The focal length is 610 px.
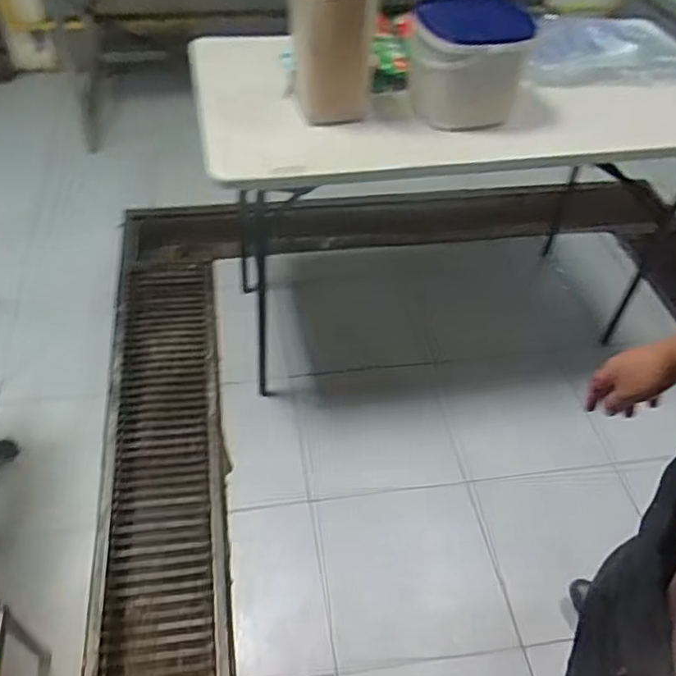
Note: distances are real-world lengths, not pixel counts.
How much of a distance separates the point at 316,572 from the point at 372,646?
21.8cm

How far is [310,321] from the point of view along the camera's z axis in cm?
209.1

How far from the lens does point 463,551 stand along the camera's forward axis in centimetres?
151.2

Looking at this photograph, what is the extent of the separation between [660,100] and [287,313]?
121.1cm

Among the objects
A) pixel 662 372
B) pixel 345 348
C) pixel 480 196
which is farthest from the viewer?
pixel 480 196

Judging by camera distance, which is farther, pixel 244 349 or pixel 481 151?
pixel 244 349

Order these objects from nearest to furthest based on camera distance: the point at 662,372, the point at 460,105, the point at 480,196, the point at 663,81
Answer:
the point at 662,372, the point at 460,105, the point at 663,81, the point at 480,196

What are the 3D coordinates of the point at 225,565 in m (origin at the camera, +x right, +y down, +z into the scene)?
(-0.271, 0.548, 1.428)

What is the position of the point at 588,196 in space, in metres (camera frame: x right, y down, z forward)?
(1.065, -0.597, 2.692)

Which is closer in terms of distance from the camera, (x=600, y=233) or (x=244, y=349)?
(x=244, y=349)

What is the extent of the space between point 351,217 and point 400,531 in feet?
4.395

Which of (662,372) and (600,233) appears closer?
(662,372)

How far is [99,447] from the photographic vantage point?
163.5 cm

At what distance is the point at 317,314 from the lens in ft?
6.976

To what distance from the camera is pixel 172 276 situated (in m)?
2.098

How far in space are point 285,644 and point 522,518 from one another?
0.726m

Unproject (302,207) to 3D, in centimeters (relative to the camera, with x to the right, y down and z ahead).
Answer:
(-14.0, -50.5, 241.4)

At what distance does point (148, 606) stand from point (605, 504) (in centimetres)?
122.1

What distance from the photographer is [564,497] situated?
1665 mm

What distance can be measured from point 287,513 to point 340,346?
0.717 m

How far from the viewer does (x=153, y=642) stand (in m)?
1.289

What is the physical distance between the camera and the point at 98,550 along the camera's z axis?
1.443 meters

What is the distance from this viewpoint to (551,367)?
219.6 centimetres
